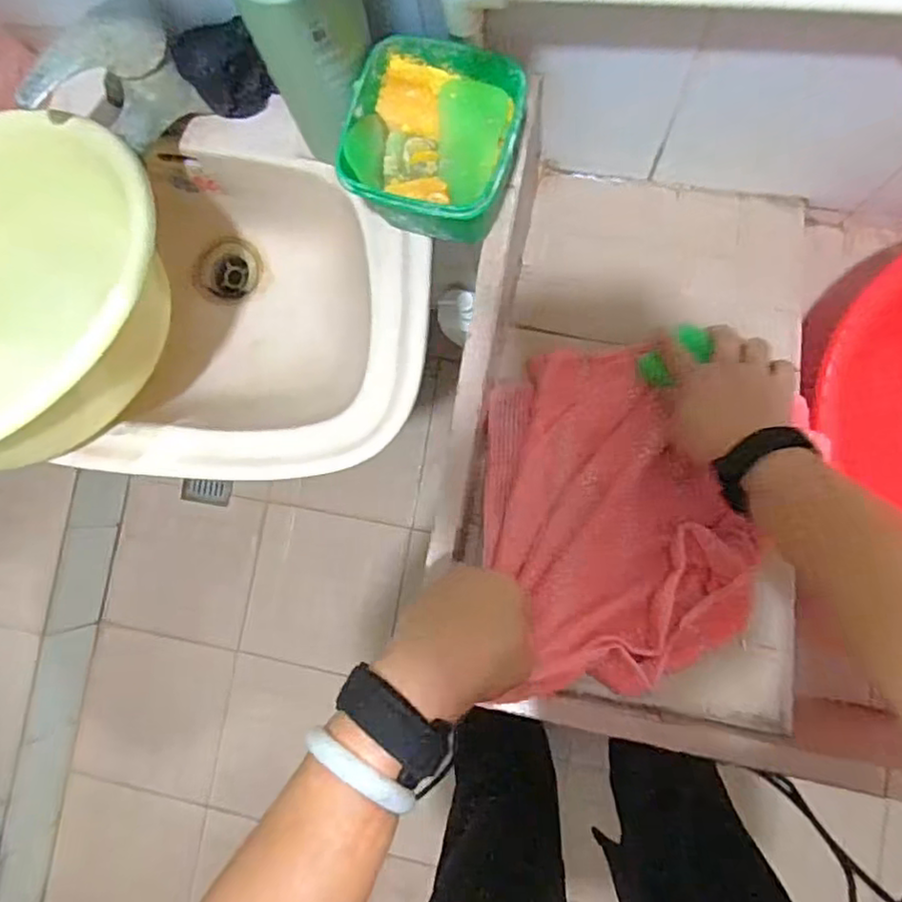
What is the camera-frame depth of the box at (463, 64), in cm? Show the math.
Edges: (455, 40), (407, 232)
Physical size across the view ≈ 14.3 cm
Size in the image = √((455 - 407)² + (232 - 40)²) = 198 px
Focal length ≈ 650 px
Distance = focal length · physical size / size in the image = 650 · 14.3 / 198 = 46.9 cm
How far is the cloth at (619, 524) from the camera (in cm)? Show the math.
Edges: (619, 349), (619, 694)
Physical size across the view ≈ 27.9 cm
Size in the image = 694 - 349 = 345 px
Distance = focal length · physical size / size in the image = 650 · 27.9 / 345 = 52.6 cm
